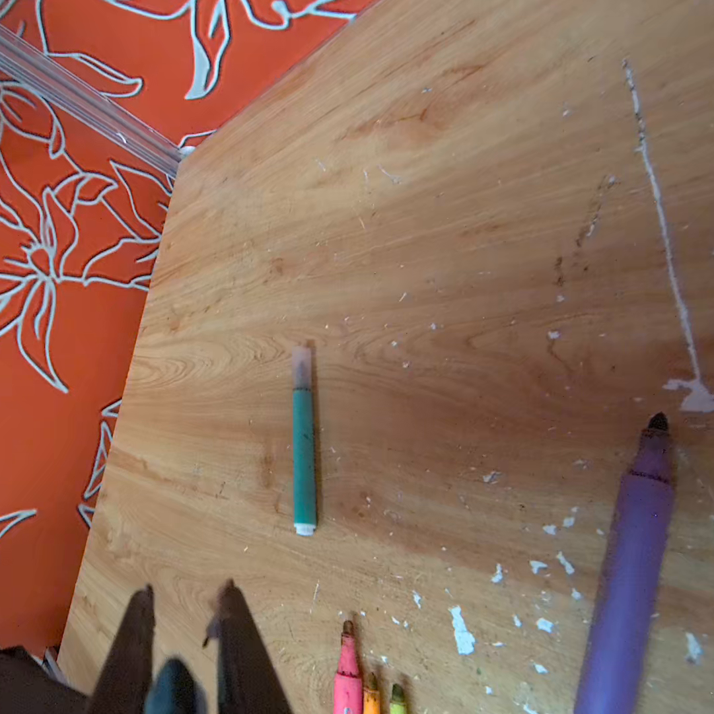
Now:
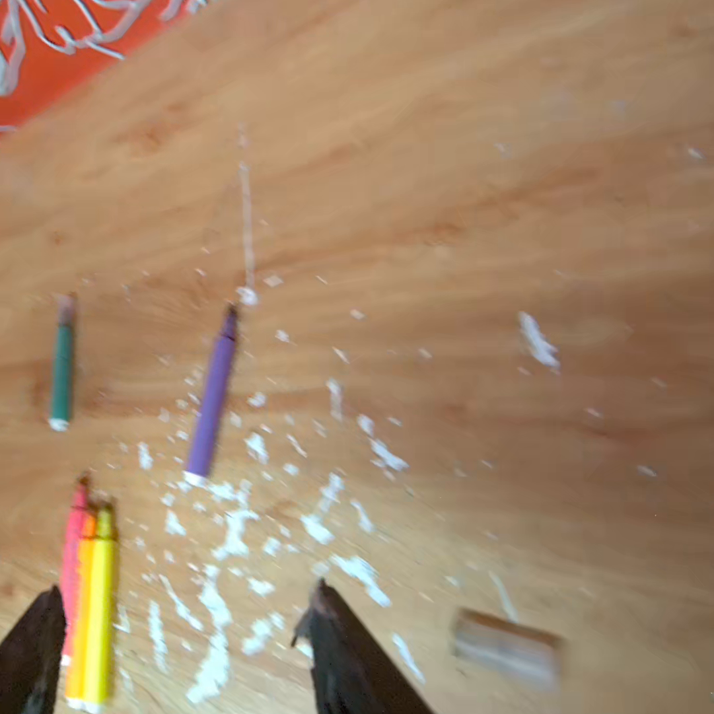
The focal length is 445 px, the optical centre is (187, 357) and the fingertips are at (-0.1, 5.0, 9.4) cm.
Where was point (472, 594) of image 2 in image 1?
out of view
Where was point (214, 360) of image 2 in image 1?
[631, 522]
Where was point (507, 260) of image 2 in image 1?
out of view
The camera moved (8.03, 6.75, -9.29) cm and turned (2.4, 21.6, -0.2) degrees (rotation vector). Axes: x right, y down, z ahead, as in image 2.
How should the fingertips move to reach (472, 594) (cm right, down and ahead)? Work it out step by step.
Same point in image 1: out of view, so can't triangulate
Depth by eye: about 20.4 cm
Right of the camera: about 13.1 cm
Down from the camera: about 10.2 cm
From the fingertips = (right, down, depth) - fingertips = (13.1, 10.2, 20.4) - (-0.1, 5.0, 9.4) = (13.2, 5.2, 11.0) cm
Would closing now pinch that exact spot? no
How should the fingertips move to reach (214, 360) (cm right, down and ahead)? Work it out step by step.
Same point in image 1: (631, 522)
Lens distortion: small
Corrected for the turn = (631, 522) rotated by (-2.4, -21.6, 0.2) degrees = (382, 504)
Parallax in x = 382 - 214 = 168 px
Pixels from centre = 382 - 187 = 195 px
Depth = (focal length * move right - pixels from centre * move ahead) / parallax = (445 * 8.03 - 195 * (-9.29)) / 168 = (3573.35 - (-1811.55)) / 168 = 5384.9 / 168 = 32.1 cm
Right of the camera = (x - centre x) * depth / focal length = (214 - 187) * 32.1 / 445 = 1.9 cm
Down from the camera = (y - centre y) * depth / focal length = (360 - 357) * 32.1 / 445 = 0.2 cm
From the fingertips = (right, down, depth) - fingertips = (1.9, 0.2, 32.1) - (-0.1, 5.0, 9.4) = (2.0, -4.8, 22.7) cm
Would closing now pinch that exact spot? no
